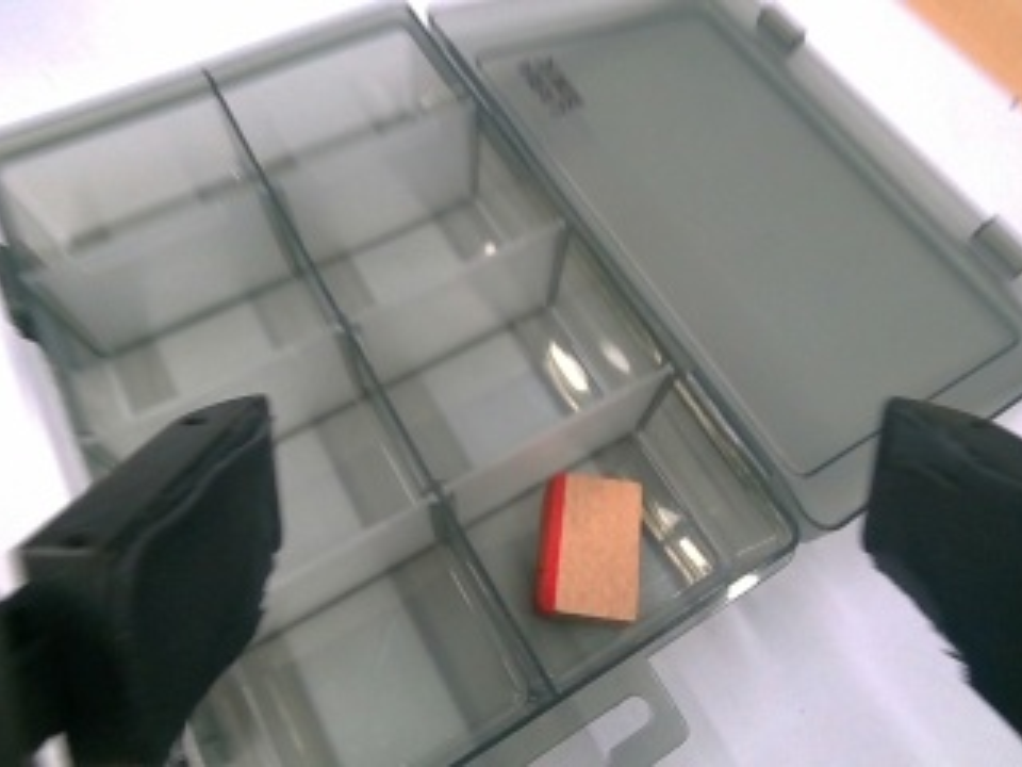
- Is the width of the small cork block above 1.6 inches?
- No
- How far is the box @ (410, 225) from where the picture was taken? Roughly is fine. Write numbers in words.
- Nine inches
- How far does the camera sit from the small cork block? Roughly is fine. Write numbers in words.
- Seven inches
